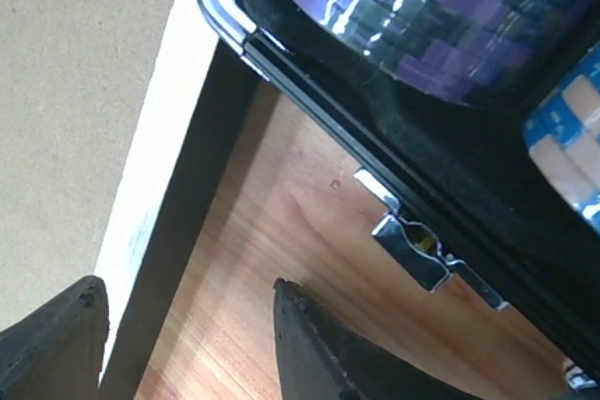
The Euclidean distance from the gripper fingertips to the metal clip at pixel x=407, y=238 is 7 cm.
